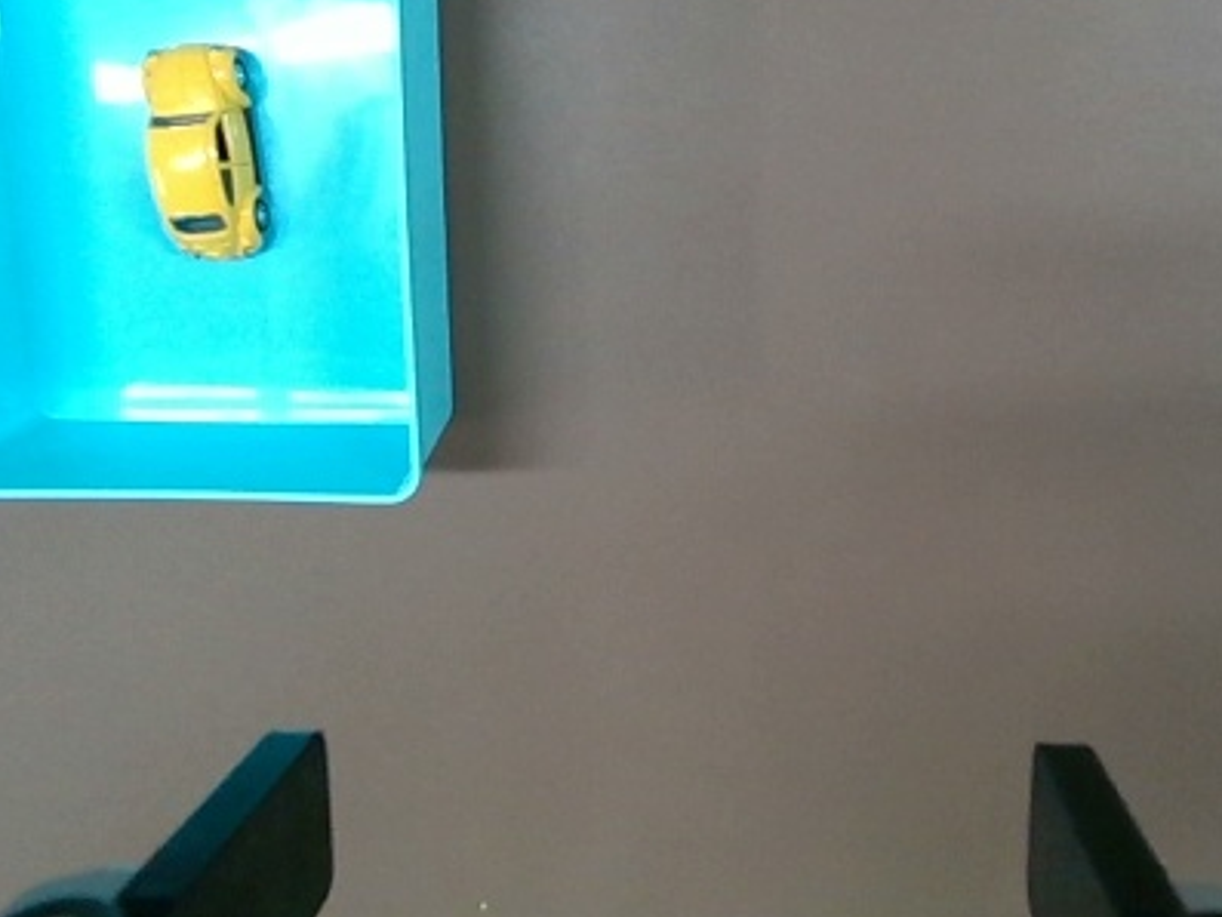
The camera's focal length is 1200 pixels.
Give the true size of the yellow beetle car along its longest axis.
0.103 m.
